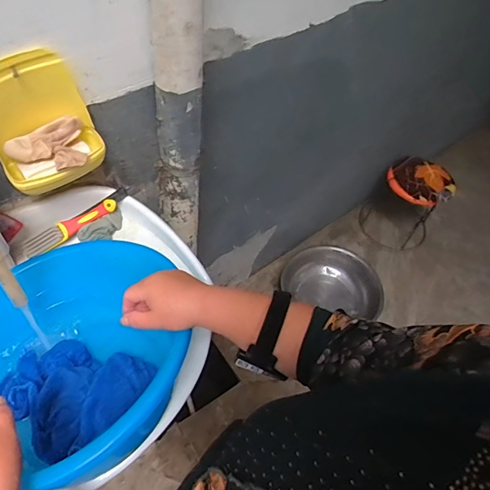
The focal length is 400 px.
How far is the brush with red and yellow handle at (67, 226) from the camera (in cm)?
68.6
